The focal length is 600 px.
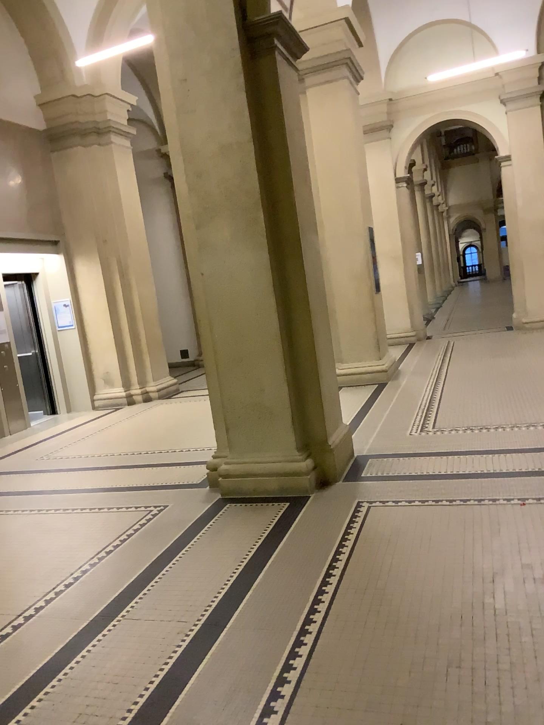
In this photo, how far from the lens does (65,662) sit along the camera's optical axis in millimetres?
2549

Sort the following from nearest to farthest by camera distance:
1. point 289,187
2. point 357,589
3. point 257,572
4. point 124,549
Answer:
point 357,589 < point 257,572 < point 124,549 < point 289,187

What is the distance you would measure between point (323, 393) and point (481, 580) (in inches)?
76.5

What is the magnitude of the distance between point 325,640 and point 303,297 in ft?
8.04

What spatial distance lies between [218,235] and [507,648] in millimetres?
3022

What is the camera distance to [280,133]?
163 inches

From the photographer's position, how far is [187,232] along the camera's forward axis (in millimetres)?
4305

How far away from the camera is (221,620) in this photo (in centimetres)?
268

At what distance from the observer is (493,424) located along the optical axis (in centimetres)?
497

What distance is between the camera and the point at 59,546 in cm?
382

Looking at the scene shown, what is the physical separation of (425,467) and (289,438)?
99cm

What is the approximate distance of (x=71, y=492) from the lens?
494 centimetres

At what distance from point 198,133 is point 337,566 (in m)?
2.94

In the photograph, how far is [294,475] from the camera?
4230mm

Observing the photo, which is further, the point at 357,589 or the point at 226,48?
the point at 226,48

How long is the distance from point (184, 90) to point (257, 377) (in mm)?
2031

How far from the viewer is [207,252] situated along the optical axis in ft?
14.0

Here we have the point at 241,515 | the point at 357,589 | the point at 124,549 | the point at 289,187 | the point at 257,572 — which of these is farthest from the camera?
the point at 289,187

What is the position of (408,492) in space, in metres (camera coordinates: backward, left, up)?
(-3.85, -0.88, -0.89)

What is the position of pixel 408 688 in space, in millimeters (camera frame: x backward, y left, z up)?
(-2080, -475, -1155)

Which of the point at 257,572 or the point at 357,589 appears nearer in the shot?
the point at 357,589

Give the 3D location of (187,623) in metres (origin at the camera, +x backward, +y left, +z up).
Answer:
(-2.70, 0.38, -1.20)

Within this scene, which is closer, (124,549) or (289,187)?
(124,549)
